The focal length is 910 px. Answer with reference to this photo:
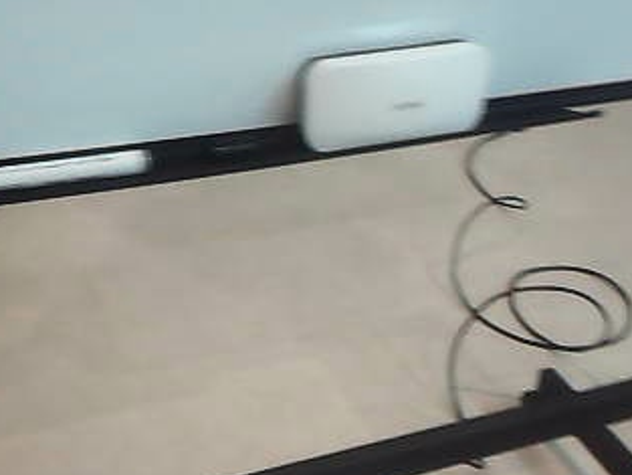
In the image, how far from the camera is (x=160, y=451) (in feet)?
4.208

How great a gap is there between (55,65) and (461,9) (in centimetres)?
26.9

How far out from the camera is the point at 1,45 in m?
0.522

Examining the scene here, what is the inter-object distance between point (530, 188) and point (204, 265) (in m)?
0.737

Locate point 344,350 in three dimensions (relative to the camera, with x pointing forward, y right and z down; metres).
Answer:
(1.497, 0.047, 0.185)

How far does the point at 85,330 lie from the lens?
1.502 m

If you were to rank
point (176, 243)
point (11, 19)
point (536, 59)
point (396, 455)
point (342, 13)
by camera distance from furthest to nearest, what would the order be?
1. point (176, 243)
2. point (396, 455)
3. point (536, 59)
4. point (342, 13)
5. point (11, 19)

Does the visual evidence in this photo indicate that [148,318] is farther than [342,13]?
Yes

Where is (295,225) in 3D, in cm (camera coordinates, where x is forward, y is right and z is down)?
(180.7, -4.0, -2.4)

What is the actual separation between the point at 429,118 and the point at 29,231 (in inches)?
50.28

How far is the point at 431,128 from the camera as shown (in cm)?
63.2

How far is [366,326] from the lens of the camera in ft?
5.094

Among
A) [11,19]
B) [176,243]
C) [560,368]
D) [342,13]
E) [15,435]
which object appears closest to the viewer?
[11,19]

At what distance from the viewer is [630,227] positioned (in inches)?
73.61

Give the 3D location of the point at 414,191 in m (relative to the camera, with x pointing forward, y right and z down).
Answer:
(1.949, 0.206, -0.096)

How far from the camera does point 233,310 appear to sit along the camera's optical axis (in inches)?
61.75

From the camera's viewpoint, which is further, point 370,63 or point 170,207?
point 170,207

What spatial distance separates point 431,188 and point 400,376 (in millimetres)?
611

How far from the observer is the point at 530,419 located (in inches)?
35.76

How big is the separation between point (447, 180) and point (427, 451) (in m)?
1.177

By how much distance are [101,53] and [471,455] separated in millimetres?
549

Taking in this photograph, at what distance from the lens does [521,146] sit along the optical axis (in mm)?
2144

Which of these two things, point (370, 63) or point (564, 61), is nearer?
point (370, 63)
